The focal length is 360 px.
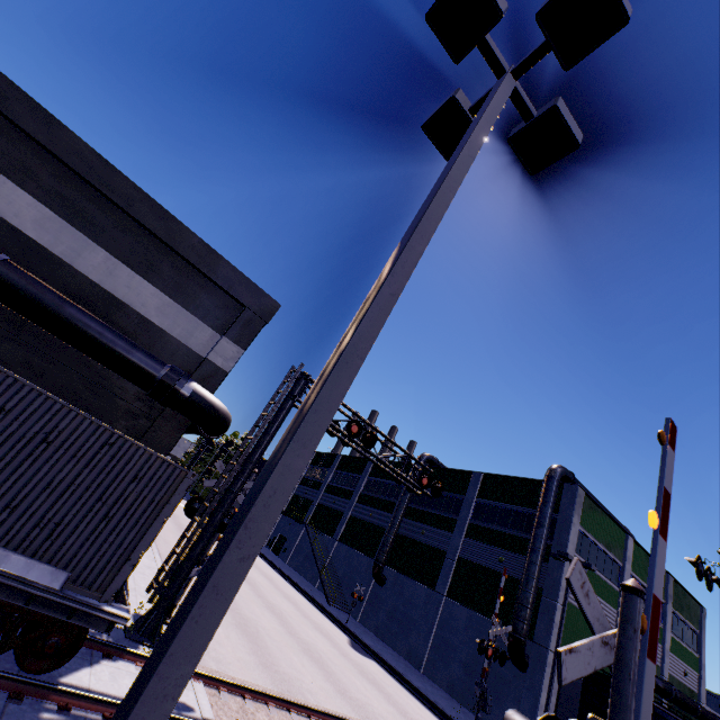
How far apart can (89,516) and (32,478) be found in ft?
3.90

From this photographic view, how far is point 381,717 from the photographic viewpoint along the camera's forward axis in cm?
1424

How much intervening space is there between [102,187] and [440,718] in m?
27.5

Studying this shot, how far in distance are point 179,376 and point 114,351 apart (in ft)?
5.91

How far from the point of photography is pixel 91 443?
6.99 m

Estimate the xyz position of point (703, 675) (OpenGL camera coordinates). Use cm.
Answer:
(3015, -2768, -3158)

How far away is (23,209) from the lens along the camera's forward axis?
10672 millimetres

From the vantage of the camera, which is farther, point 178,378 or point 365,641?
point 365,641

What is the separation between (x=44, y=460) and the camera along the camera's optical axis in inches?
260

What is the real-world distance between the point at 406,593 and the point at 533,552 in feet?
39.5

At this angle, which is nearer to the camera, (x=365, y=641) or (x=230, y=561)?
(x=230, y=561)

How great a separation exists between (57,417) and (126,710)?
275 inches

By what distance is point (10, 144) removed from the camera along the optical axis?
10734mm

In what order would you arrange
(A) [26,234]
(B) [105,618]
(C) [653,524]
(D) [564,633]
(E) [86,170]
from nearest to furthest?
1. (C) [653,524]
2. (B) [105,618]
3. (A) [26,234]
4. (E) [86,170]
5. (D) [564,633]

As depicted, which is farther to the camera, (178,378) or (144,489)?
(178,378)

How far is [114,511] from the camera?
23.0ft

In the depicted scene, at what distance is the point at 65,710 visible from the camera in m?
6.11

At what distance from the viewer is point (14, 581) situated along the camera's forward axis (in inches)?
236

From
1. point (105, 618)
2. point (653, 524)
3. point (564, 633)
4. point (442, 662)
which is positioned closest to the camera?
point (653, 524)

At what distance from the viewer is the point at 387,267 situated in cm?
296

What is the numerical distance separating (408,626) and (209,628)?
32.6 metres

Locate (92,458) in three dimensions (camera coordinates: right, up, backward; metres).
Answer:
(-5.17, -1.91, -6.97)

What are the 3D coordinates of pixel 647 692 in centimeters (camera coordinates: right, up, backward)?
(280, -324, -351)
